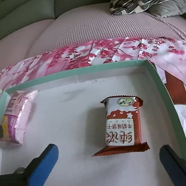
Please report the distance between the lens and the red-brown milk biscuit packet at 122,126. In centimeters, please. approx. 12.6 cm
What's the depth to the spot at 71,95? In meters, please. approx. 0.201 m
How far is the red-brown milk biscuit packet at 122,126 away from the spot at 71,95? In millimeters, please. approx. 105 mm
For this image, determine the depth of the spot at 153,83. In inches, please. approx. 6.8 in
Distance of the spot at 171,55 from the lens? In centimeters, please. approx. 22.6 cm
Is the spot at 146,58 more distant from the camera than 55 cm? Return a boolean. false
